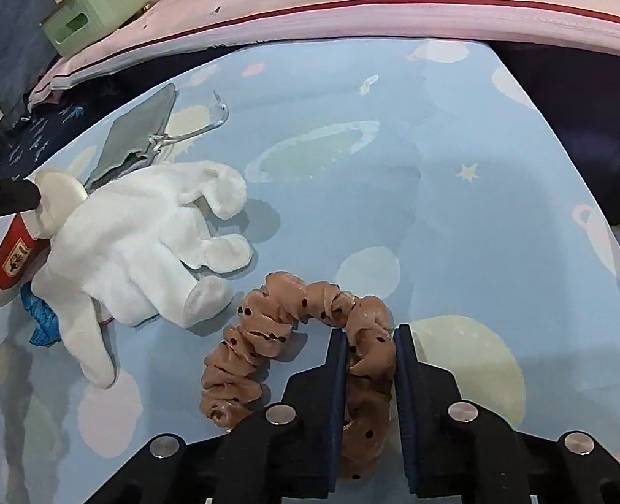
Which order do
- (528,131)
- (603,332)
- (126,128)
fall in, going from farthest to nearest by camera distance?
(126,128) → (528,131) → (603,332)

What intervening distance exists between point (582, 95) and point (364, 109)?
0.944ft

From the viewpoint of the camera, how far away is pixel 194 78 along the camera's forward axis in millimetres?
307

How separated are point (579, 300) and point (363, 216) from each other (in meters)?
0.090

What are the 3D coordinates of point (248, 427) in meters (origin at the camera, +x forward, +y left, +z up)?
(0.074, 0.014, -0.037)

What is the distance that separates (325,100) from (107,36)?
515 mm

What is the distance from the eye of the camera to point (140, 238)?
0.167 meters

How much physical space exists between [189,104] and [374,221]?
0.208 meters

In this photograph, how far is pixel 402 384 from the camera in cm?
9.0

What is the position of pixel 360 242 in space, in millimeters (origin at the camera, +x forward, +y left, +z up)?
(149, -20, 4)

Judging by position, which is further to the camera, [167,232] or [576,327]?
[167,232]

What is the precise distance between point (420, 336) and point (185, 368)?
96 mm

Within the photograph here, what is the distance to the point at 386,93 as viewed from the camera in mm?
196

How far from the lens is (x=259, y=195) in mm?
187

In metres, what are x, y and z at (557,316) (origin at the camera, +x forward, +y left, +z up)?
(0.103, -0.080, -0.021)

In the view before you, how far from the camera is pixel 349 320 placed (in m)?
0.120

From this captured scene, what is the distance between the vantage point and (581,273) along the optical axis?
10.7 centimetres

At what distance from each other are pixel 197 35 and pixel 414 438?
380 millimetres

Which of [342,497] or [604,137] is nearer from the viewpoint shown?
[342,497]

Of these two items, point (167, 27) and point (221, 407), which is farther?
point (167, 27)

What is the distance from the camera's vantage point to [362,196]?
0.161 metres

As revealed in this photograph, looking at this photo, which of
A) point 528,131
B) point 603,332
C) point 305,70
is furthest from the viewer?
point 305,70

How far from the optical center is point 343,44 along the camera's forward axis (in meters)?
0.248
